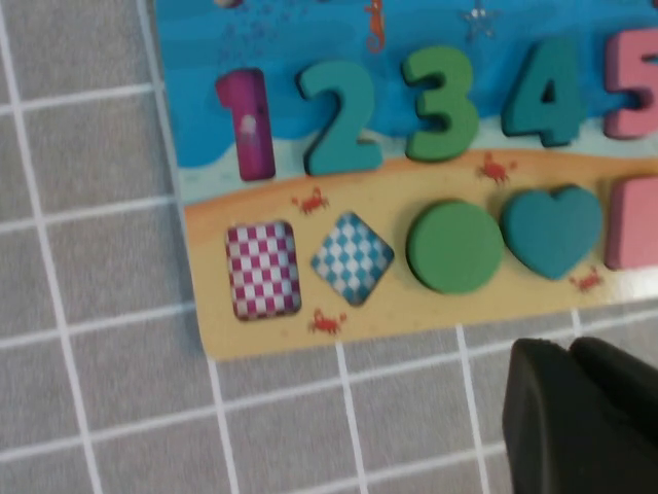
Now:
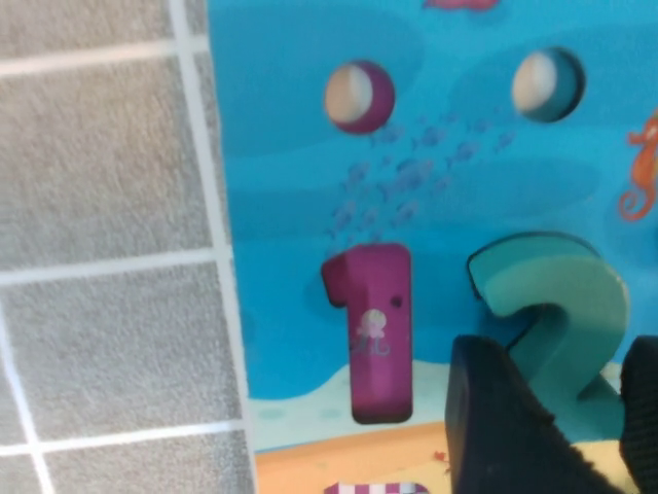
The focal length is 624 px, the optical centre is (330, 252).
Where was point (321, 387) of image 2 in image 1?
[220, 158]
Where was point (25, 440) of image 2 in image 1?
[32, 216]
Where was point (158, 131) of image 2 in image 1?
[121, 16]
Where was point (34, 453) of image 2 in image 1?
[38, 224]
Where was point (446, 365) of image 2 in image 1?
[291, 140]
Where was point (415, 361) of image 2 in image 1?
[274, 138]
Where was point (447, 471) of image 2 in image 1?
[300, 211]
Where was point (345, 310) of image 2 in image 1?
[231, 109]
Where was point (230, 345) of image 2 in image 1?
[165, 145]
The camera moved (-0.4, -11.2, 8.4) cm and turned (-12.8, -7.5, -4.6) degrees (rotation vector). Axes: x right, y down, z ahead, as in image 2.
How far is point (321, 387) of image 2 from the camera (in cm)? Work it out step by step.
Match in image 1: (220, 158)
Lens distortion: small
Without the rotation = (220, 158) rotated by (12.8, 7.5, 4.6) degrees = (313, 4)
Disparity in y = 4 - 387 = -383 px
Pixels from centre = 4 - 252 = -248 px
Depth = (focal length · move down - pixels from centre · move ahead) / disparity = (624 · (-11.2) - (-248) · 8.4) / (-383) = (-6988.8 - (-2083.2)) / (-383) = -4905.6 / (-383) = 12.8 cm
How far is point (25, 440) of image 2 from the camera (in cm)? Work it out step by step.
Match in image 1: (32, 216)
Lens distortion: small
Without the rotation = (32, 216) rotated by (12.8, 7.5, 4.6) degrees = (126, 57)
Disparity in y = 57 - 440 = -383 px
Pixels from centre = 57 - 252 = -195 px
Depth = (focal length · move down - pixels from centre · move ahead) / disparity = (624 · (-11.2) - (-195) · 8.4) / (-383) = (-6988.8 - (-1638)) / (-383) = -5350.8 / (-383) = 14.0 cm
